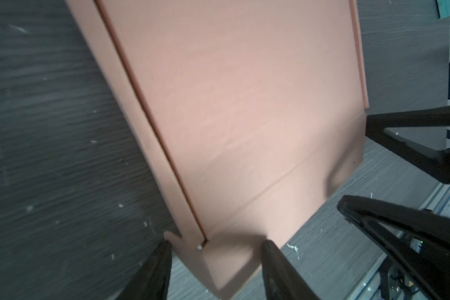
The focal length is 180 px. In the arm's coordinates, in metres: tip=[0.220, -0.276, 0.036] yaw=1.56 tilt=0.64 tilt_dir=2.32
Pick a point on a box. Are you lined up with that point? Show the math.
Box: pixel (237, 83)
Going straight down, the gripper lands at: (213, 253)
Error right in the picture ~ 0.001 m
Error up in the picture ~ 0.078 m
Picture right, in the arm's axes = (cos(yaw), sin(yaw)) = (cos(1.56), sin(1.56)) = (0.011, 1.000)
Picture up, in the arm's axes = (-sin(yaw), cos(yaw)) = (-1.000, 0.011)
Move = error right * picture right + error up * picture up = 0.001 * (0.011, 1.000) + 0.078 * (-1.000, 0.011) = (-0.078, 0.002) m
New position = tip + move = (0.220, -0.276) + (-0.078, 0.002) = (0.142, -0.274) m
Distance to move = sqrt((-0.078)**2 + 0.002**2) = 0.078 m
Lined up (within 0.02 m)? 0.078 >= 0.02, so no
